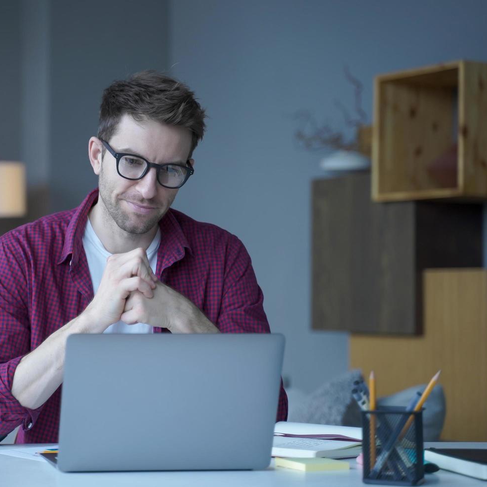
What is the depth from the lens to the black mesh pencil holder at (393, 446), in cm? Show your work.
Opposite edges: (393, 406), (393, 485)
Real size across the view ~ 11.0 cm
Size in pixels = 485 - 406 = 79 px
Focal length ~ 1950 px
Distance = focal length * real size / size in pixels = 1950 * 11.0 / 79 = 271.5 cm
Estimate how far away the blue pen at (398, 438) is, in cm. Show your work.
Opposite edges: (424, 390), (374, 476)
Real size across the view ~ 14.0 cm
Size in pixels = sqrt((424 - 374)**2 + (476 - 390)**2) = 99 px
Distance = focal length * real size / size in pixels = 1950 * 14.0 / 99 = 275.8 cm
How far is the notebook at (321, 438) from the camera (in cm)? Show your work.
Opposite edges: (273, 439), (361, 443)
Real size across the view ~ 13.8 cm
Size in pixels = sqrt((361 - 273)**2 + (443 - 439)**2) = 88 px
Distance = focal length * real size / size in pixels = 1950 * 13.8 / 88 = 305.8 cm
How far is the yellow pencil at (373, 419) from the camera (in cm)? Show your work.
Opposite edges: (372, 370), (372, 468)
Real size across the view ~ 13.7 cm
Size in pixels = 468 - 370 = 98 px
Distance = focal length * real size / size in pixels = 1950 * 13.7 / 98 = 272.6 cm
